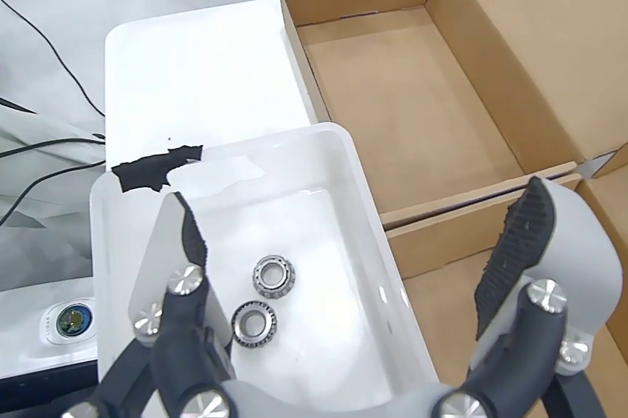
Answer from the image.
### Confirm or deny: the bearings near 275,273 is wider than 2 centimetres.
yes

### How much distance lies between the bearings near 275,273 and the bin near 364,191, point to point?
It's about 12.2 centimetres.

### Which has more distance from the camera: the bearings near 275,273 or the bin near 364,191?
It would be the bearings.

